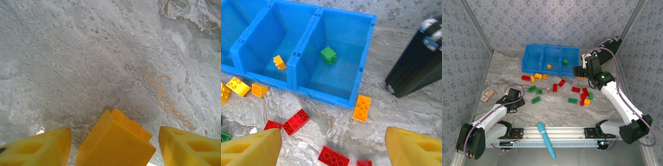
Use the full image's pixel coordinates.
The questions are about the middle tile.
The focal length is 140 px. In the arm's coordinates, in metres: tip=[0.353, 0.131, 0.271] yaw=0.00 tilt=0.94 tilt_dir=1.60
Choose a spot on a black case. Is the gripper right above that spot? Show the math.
Black case: pixel (414, 65)
Spot straight below the gripper: (338, 149)
Error right in the image ≈ 0.142 m
Error up in the image ≈ 0.125 m
Image right, in the arm's axes = (cos(yaw), sin(yaw)) = (cos(0.00), sin(0.00)) = (1.000, 0.000)
Image up, in the arm's axes = (-sin(yaw), cos(yaw)) = (0.000, 1.000)
Move = error right × image right + error up × image up = 0.142 × (1.000, 0.000) + 0.125 × (0.000, 1.000) = (0.142, 0.125) m
Goal = tip + move = (0.353, 0.131) + (0.142, 0.125) = (0.495, 0.256) m
Length of the move = √(0.142² + 0.125²) = 0.189 m
Lined up (within 0.02 m)? 0.189 ≥ 0.02, so no
